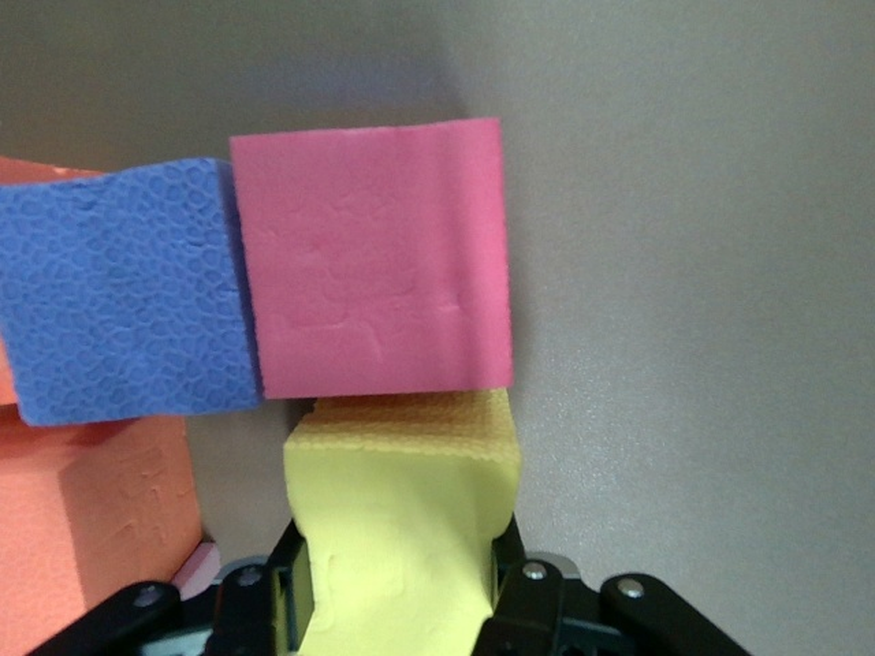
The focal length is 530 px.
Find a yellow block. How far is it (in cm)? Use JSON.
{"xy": [404, 525], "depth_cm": 12.9}
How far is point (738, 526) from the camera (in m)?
0.192
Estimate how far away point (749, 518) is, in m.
0.191
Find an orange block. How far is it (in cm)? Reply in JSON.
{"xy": [86, 540], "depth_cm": 13.7}
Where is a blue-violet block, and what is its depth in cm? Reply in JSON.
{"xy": [130, 302], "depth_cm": 12.1}
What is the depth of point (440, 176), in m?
0.115
